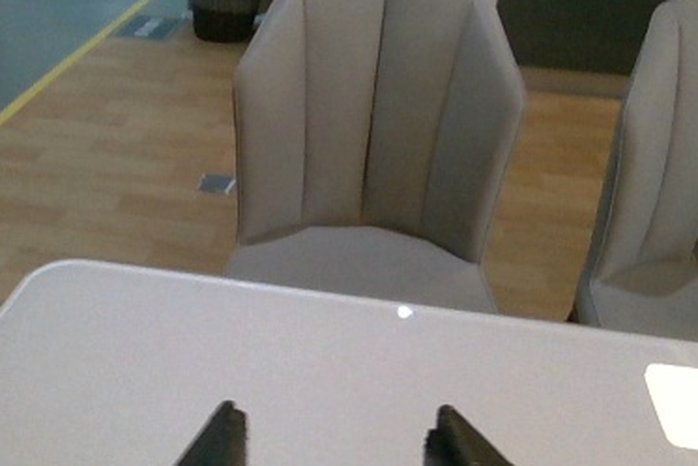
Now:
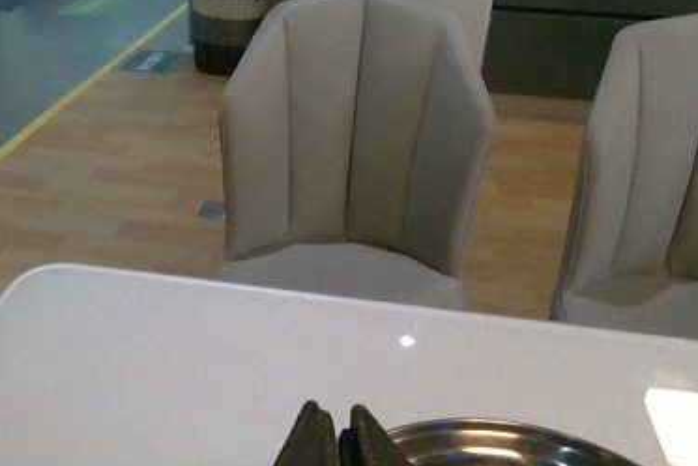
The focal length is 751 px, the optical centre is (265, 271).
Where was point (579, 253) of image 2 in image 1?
[607, 240]
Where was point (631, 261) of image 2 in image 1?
[660, 248]
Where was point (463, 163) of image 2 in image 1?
[490, 146]
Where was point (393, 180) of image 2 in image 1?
[414, 161]
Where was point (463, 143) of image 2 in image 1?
[490, 124]
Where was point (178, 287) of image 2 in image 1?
[202, 286]
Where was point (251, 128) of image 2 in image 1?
[266, 105]
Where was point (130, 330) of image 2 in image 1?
[152, 336]
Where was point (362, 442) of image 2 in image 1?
on the gripper
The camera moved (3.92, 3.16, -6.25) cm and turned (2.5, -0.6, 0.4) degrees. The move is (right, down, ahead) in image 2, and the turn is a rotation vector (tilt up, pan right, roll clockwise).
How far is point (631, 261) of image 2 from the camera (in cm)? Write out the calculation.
In image 1: (660, 248)
Lens distortion: small
With the camera's turn undone = (660, 248) rotated by (-2.5, 0.6, -0.4) degrees = (670, 278)
Shift in x = 670 - 631 = 39 px
Pixels from centre = 670 - 265 = 405 px
Depth = (focal length * move right - pixels from centre * move ahead) / shift = (751 * 3.92 - 405 * (-6.25)) / 39 = (2943.92 - (-2531.25)) / 39 = 5475.17 / 39 = 140.4 cm
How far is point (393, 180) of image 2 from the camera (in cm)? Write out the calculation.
In image 1: (414, 161)
Lens distortion: small
With the camera's turn undone = (414, 161) rotated by (-2.5, 0.6, -0.4) degrees = (421, 193)
Shift in x = 421 - 393 = 28 px
Pixels from centre = 421 - 265 = 156 px
Depth = (focal length * move right - pixels from centre * move ahead) / shift = (751 * 3.92 - 156 * (-6.25)) / 28 = (2943.92 - (-975)) / 28 = 3918.92 / 28 = 140.0 cm
